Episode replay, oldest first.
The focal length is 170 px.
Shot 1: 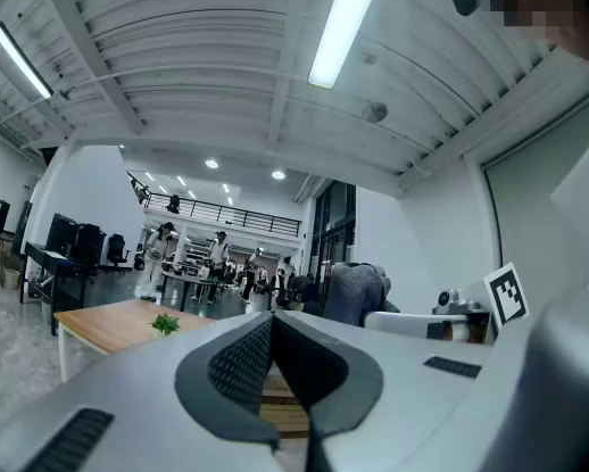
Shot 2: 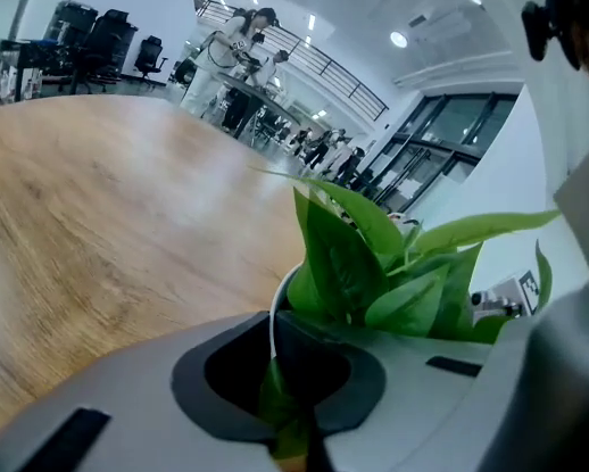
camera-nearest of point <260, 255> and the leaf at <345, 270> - The leaf at <345, 270>
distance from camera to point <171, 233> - 17 cm
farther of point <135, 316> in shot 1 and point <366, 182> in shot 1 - Point <366, 182> in shot 1
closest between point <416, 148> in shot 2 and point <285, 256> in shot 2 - Point <285, 256> in shot 2
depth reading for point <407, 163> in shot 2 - 385 cm
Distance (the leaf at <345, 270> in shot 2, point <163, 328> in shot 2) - 14 cm
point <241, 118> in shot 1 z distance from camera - 168 cm
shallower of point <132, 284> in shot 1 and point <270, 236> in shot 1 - Point <132, 284> in shot 1
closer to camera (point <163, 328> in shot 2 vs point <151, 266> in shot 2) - Point <163, 328> in shot 2
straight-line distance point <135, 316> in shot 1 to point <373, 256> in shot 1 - 333 cm
